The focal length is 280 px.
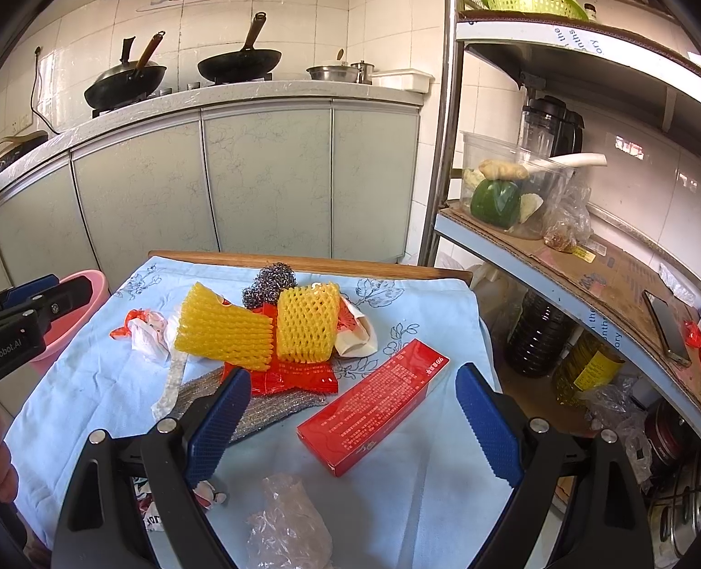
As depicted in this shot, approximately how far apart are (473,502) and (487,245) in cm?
40.7

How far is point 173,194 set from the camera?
630 millimetres

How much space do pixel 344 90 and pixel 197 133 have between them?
45.6cm

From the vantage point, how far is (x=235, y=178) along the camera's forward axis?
713 millimetres

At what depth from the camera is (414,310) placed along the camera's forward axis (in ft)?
0.99

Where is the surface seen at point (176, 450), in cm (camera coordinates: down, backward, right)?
(4.8, -5.9, -5.1)

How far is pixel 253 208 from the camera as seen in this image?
0.79 m

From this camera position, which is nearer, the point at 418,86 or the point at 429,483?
the point at 429,483

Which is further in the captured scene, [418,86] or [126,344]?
[418,86]

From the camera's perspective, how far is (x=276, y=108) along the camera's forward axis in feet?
2.18

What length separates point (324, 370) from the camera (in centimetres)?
23.0

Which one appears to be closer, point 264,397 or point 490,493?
point 490,493

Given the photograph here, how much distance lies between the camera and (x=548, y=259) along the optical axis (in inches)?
14.38

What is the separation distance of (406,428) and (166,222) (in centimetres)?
78.5

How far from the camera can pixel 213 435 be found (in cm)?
7.3

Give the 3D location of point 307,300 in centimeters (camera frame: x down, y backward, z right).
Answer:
(1.5, -25.1, -3.8)

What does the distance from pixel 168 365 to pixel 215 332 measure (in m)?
0.11

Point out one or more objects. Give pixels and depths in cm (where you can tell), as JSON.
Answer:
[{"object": "crumpled red foil wrapper", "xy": [297, 376], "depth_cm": 21.6}, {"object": "grey steel-wool scrubber", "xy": [272, 279], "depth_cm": 29.3}, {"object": "pale blue floral cloth", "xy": [102, 390]}, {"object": "long red carton", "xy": [374, 407], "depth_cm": 19.2}]
